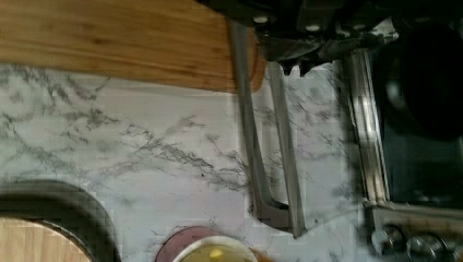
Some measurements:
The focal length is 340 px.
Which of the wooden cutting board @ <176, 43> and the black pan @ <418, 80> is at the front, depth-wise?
the wooden cutting board
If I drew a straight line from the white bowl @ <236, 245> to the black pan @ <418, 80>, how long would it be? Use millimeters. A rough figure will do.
roughly 373 mm
